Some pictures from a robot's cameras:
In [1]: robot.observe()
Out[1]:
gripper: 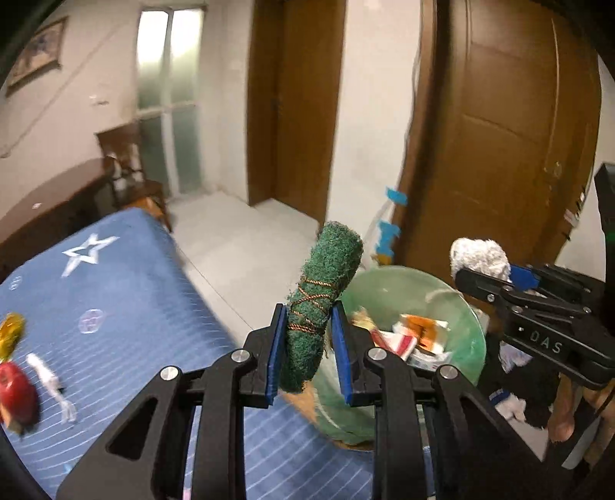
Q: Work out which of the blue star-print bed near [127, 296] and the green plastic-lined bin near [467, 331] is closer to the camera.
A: The blue star-print bed.
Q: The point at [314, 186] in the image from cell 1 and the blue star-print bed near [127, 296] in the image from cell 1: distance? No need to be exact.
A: 168 centimetres.
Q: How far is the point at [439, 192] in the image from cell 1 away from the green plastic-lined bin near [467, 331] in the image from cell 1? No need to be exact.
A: 105 centimetres.
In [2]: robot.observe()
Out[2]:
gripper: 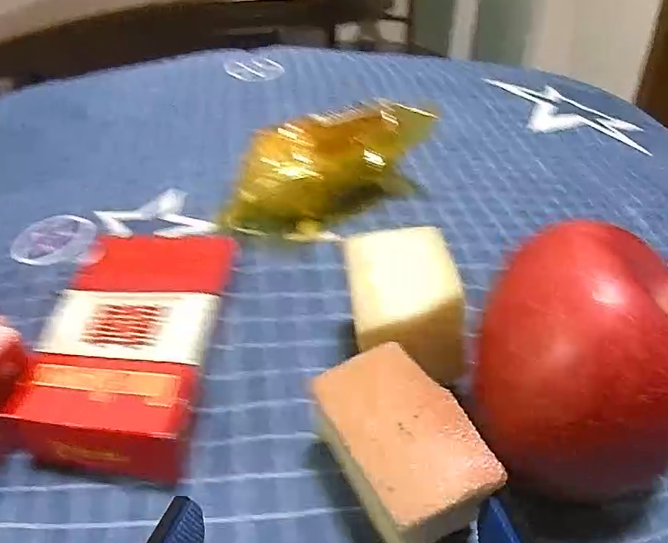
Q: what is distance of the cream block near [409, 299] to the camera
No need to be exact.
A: 13 centimetres.
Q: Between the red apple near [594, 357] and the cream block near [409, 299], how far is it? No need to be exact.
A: 5 centimetres.
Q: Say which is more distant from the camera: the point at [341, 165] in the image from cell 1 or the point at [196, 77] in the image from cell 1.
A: The point at [196, 77] in the image from cell 1.
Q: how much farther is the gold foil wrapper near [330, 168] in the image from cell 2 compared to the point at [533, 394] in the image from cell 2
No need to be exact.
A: 11 centimetres.
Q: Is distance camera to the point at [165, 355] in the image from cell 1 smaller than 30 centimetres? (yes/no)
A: Yes.
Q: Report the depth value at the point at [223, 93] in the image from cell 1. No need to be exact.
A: 168 centimetres.
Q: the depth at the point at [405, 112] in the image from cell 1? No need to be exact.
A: 89 centimetres.
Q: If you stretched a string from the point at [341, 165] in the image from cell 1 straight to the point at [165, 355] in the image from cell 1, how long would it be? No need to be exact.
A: 129 centimetres.
